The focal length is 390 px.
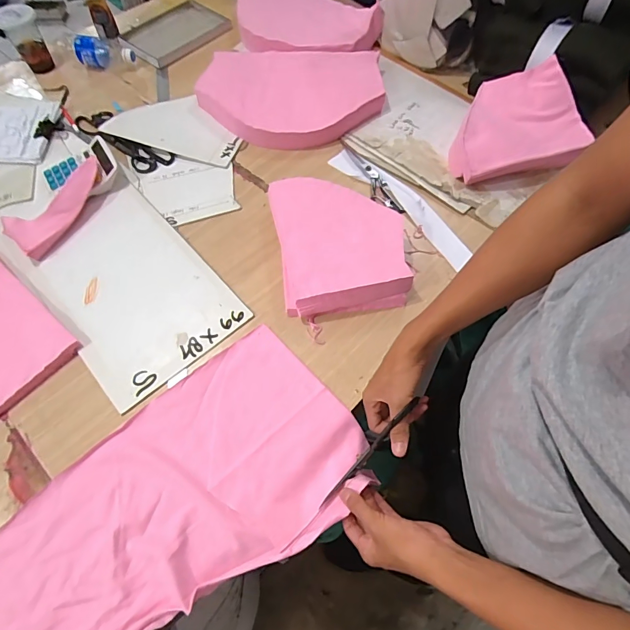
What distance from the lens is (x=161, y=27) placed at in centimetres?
101.6

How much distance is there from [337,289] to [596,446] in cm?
40.2

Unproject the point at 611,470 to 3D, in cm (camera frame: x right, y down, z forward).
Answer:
(20.0, 10.5, 26.1)

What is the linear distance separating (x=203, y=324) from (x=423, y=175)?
1.746 ft

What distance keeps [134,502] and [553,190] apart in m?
0.61

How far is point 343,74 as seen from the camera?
918mm

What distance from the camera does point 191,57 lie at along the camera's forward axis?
1.00 metres

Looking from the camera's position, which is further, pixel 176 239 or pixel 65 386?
pixel 176 239

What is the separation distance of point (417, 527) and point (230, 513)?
0.24 meters

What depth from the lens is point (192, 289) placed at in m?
0.68

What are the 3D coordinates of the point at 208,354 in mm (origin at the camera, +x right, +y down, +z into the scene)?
(-169, 64, 618)

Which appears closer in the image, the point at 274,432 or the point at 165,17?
the point at 274,432

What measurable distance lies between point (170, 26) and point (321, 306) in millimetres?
929

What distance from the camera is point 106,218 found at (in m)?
0.74

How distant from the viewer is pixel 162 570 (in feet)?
1.56

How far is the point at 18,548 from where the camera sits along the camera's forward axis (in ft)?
1.58

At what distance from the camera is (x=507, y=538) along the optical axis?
38.8 centimetres

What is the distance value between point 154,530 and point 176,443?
10.8 cm

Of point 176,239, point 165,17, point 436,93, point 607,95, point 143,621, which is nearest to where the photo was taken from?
point 143,621

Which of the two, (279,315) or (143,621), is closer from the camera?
(143,621)

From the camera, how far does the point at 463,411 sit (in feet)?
1.59

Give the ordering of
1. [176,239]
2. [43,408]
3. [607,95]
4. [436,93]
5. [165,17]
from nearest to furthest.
[43,408] < [176,239] < [607,95] < [436,93] < [165,17]

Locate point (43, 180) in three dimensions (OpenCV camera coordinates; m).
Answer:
(-0.527, -0.261, 0.753)
